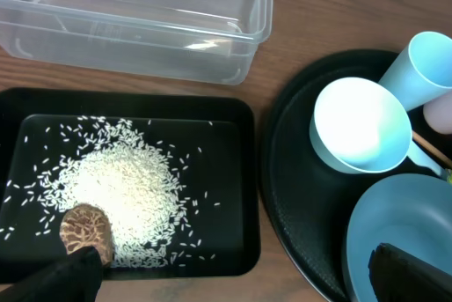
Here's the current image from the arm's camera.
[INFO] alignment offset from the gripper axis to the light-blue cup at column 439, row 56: right 24.7cm; up 3.2cm
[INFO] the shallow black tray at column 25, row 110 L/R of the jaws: left
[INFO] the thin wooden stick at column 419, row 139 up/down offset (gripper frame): down 7.1cm
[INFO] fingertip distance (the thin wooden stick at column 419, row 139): 37.7cm
